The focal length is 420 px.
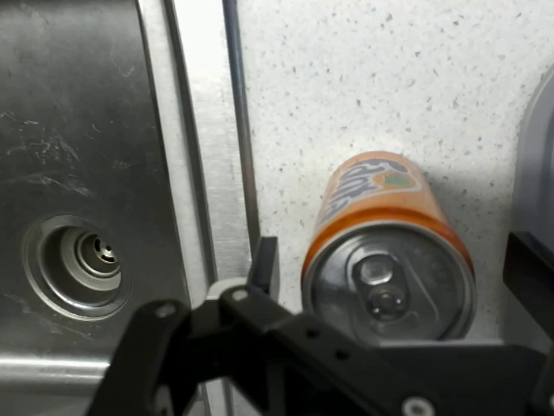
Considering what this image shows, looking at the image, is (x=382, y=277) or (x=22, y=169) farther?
(x=22, y=169)

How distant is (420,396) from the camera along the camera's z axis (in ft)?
0.225

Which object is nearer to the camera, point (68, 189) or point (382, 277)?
point (382, 277)

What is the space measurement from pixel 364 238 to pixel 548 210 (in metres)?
0.138

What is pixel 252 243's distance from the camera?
245 millimetres

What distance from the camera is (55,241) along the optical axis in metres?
0.461

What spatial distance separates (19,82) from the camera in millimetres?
386

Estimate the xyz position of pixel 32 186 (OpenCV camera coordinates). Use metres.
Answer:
(-0.232, -0.021, 0.424)

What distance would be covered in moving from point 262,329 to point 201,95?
15.4 cm

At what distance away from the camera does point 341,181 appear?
0.179 metres

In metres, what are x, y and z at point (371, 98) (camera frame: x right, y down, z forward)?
(0.048, -0.055, 0.209)

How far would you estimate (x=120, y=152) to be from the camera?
391 mm

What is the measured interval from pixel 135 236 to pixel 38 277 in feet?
0.422

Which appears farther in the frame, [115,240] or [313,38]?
[115,240]

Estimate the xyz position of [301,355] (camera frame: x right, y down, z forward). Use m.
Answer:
(0.005, 0.029, 0.085)

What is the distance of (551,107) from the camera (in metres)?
0.177

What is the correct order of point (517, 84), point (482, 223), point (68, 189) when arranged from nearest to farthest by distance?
point (517, 84), point (482, 223), point (68, 189)

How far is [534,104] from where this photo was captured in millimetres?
179

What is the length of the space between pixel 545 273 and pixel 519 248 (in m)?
0.018

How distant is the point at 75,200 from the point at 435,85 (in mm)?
352

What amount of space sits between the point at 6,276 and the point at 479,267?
1.521ft

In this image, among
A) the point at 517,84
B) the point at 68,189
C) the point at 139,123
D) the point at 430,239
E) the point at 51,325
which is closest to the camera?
the point at 430,239

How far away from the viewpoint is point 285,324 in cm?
9.5
